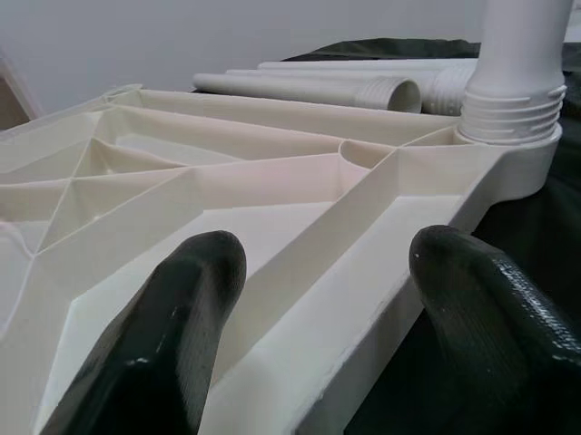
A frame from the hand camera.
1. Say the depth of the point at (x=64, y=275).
17.3 centimeters
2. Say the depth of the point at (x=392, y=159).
19.3 centimeters
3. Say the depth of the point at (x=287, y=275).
14.3 centimeters
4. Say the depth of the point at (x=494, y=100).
18.1 centimeters
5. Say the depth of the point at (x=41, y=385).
13.4 centimeters
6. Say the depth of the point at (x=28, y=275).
15.5 centimeters
